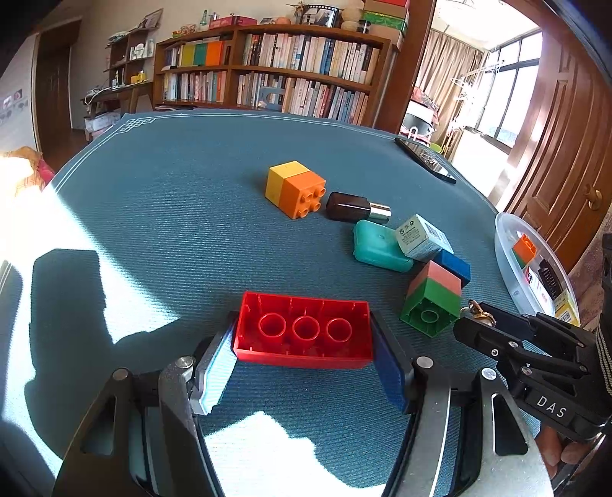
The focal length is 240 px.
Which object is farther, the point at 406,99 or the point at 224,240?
the point at 406,99

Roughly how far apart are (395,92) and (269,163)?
1.113 meters

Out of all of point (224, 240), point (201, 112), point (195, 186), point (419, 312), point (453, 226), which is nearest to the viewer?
point (419, 312)

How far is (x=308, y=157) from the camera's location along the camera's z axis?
28.8cm

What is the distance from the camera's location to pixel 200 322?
0.119 m

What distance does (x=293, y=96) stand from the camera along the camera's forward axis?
100.4 cm

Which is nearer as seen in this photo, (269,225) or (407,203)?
(269,225)

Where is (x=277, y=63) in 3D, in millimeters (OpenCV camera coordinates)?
(-128, -998, 917)

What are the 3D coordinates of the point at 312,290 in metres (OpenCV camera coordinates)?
(0.007, 0.022, 0.150)

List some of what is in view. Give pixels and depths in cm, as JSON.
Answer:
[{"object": "red brick", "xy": [303, 330], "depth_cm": 10.6}]

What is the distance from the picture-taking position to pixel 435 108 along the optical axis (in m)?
3.325

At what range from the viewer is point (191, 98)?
1215 millimetres

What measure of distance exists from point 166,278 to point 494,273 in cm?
32.1

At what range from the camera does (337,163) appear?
11.44 inches

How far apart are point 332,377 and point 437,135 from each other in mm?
4893

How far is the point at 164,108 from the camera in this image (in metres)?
1.253

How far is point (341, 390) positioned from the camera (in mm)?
110

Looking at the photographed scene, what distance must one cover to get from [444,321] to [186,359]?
148mm
